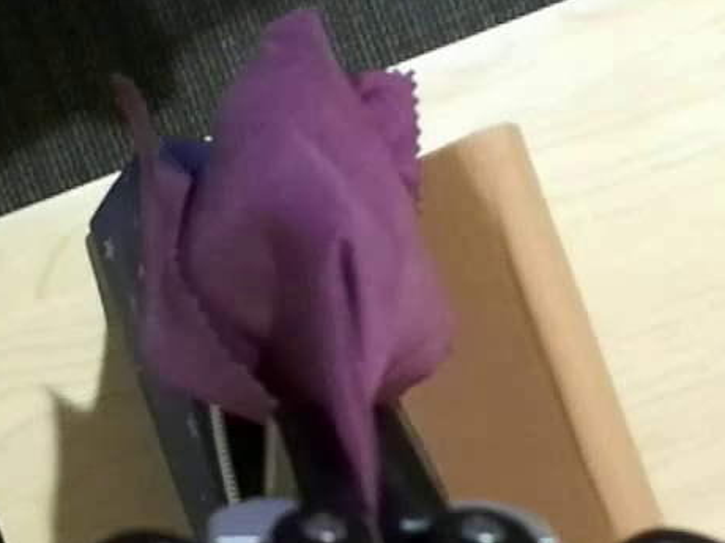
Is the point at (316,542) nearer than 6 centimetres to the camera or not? no
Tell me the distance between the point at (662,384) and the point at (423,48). ~809 millimetres
